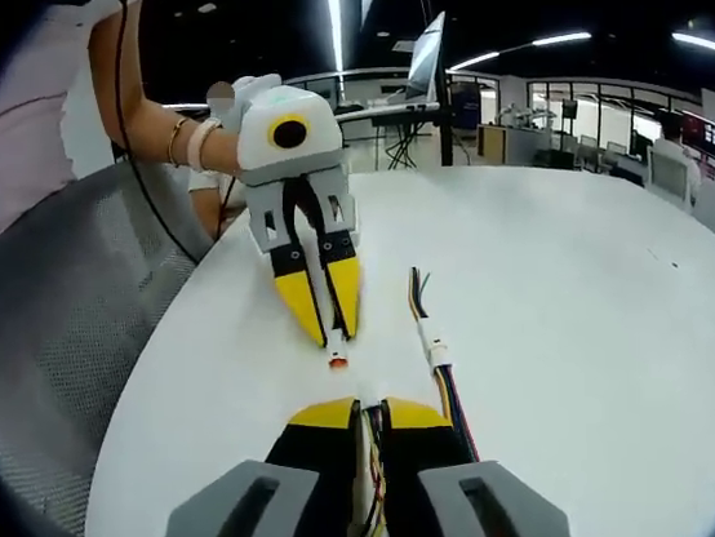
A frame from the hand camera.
<question>Estimate the camera's range to point [531, 318]. (in mm)</question>
<answer>155 millimeters.</answer>
<question>What's the camera's distance to point [550, 329], in mm?</question>
<answer>143 millimeters.</answer>
<question>What's the depth to point [523, 254], in mm?</question>
<answer>224 millimeters.</answer>
<question>Give me the range from the camera to point [249, 133]. (in mm)</question>
<answer>156 millimeters.</answer>
<question>Quick one: point [278, 121] nearer the lens than point [533, 482]?</question>
<answer>No.</answer>
